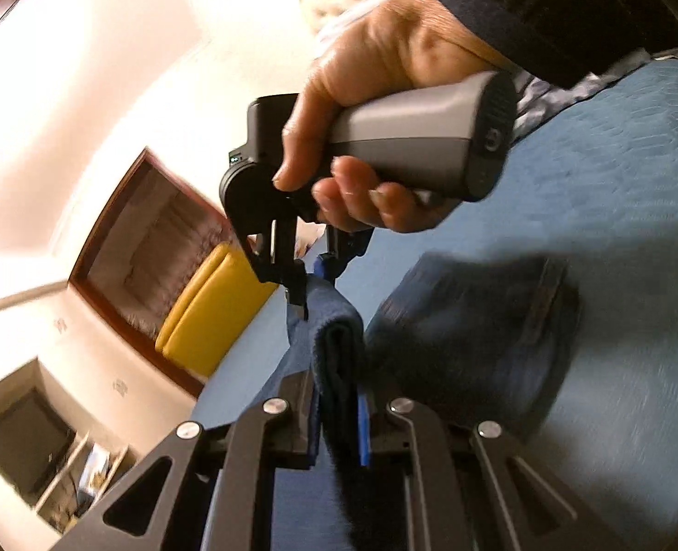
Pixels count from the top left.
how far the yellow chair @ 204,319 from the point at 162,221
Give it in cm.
202.6cm
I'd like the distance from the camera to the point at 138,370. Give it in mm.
The point at 138,370 sits about 2177mm away.
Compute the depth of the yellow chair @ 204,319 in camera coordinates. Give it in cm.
160.9cm from the camera.
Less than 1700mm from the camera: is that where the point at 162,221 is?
no
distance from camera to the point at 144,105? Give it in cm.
193.1cm.
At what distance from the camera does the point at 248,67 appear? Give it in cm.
About 187.2cm.
